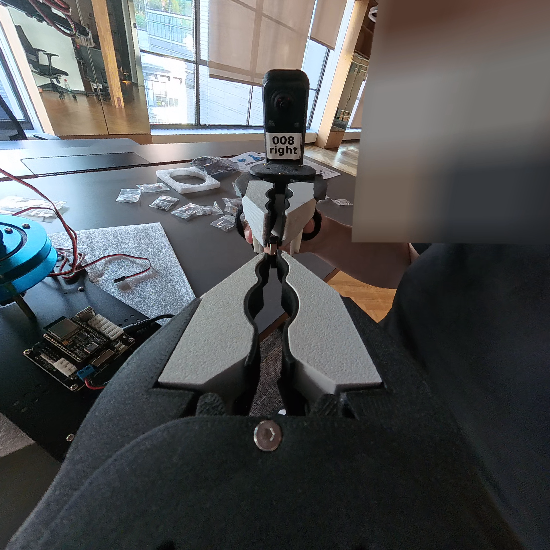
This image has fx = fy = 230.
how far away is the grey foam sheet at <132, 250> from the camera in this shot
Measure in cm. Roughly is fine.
37 cm
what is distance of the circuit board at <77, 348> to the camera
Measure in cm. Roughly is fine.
21 cm
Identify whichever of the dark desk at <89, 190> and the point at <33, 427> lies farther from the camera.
the dark desk at <89, 190>
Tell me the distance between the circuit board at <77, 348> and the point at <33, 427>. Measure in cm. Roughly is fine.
6 cm
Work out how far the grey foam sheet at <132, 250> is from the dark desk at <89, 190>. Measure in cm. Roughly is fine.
24 cm
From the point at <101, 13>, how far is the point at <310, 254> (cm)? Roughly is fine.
337 cm
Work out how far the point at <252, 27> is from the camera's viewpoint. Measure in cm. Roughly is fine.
357 cm
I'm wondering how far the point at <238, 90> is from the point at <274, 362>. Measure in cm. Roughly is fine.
478 cm
